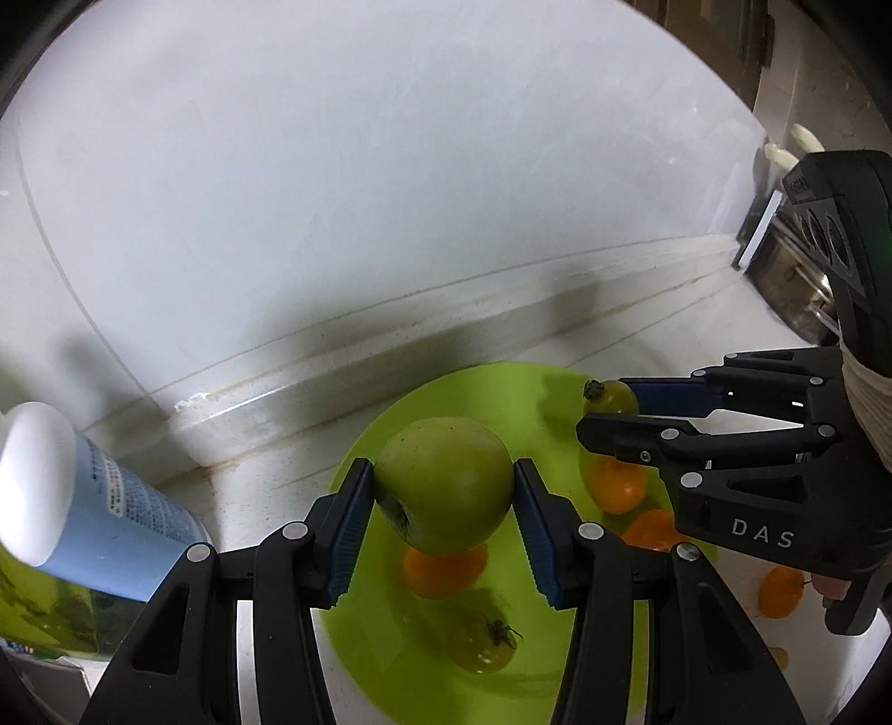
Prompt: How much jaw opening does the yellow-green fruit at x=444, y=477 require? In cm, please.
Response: My estimate is 4.4 cm.

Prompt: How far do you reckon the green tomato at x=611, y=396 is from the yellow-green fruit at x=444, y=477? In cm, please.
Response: About 9.1 cm apart.

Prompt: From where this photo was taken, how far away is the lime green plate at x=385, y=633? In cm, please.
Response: It's roughly 12.1 cm from the lens.

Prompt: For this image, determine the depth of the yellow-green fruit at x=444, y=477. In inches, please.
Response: I'd say 3.7 in.

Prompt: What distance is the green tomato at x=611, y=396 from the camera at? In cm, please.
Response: 14.1 cm from the camera.

